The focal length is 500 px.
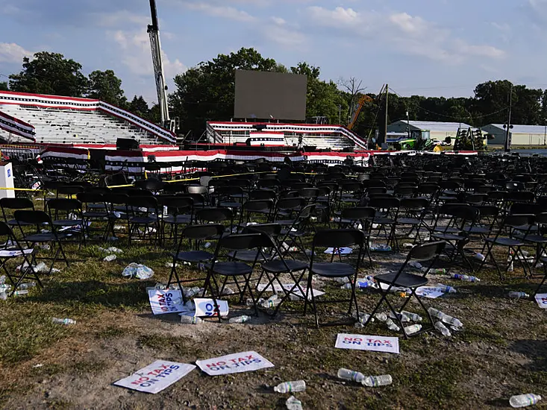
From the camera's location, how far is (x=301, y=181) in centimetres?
1047

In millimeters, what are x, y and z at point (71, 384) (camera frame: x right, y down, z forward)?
(-1337, 1186, 3326)

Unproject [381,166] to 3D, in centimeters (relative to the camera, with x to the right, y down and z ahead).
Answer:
(377, -134, 1754)

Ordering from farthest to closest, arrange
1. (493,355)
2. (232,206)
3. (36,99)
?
(36,99) → (232,206) → (493,355)

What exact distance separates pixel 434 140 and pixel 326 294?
41.2 m

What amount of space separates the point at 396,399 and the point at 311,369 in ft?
2.13

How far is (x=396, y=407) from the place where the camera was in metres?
3.12

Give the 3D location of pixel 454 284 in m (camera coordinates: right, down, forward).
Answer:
(2.08, 0.91, 5.81)

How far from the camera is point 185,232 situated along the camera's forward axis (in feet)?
15.2

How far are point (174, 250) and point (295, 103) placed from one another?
36189 millimetres

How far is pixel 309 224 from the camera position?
29.8 feet

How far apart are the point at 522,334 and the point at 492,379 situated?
104 centimetres

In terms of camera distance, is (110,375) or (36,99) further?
(36,99)

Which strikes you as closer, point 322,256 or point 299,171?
point 322,256

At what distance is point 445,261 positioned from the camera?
6772mm

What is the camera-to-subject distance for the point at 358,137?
4083 cm

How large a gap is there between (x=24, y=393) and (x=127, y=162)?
486 inches

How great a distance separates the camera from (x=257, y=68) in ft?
164

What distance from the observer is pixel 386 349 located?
3.96 metres

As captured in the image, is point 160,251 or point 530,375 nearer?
point 530,375

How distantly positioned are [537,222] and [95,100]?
110 ft

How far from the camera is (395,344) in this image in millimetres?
4054

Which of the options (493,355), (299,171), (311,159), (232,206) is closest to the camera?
(493,355)
